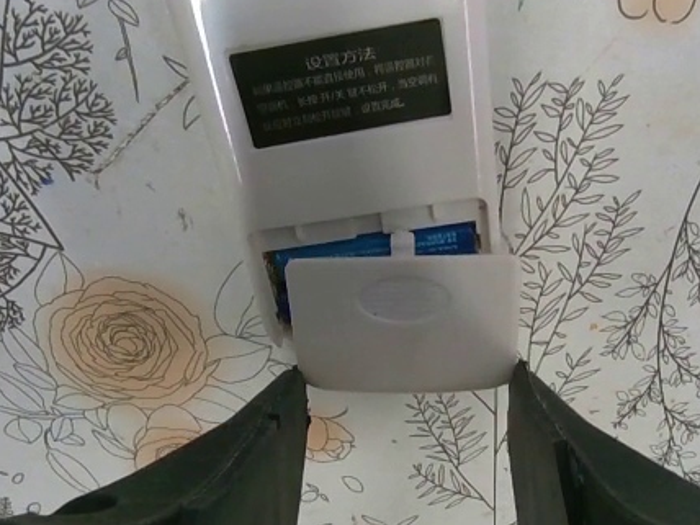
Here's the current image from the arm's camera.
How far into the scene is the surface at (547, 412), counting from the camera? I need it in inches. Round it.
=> 4
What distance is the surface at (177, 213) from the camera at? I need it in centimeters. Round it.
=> 15
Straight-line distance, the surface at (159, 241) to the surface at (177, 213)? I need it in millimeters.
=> 8
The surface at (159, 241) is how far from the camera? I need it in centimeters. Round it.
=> 15
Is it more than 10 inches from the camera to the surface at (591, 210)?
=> no
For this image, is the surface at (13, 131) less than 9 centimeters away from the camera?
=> no
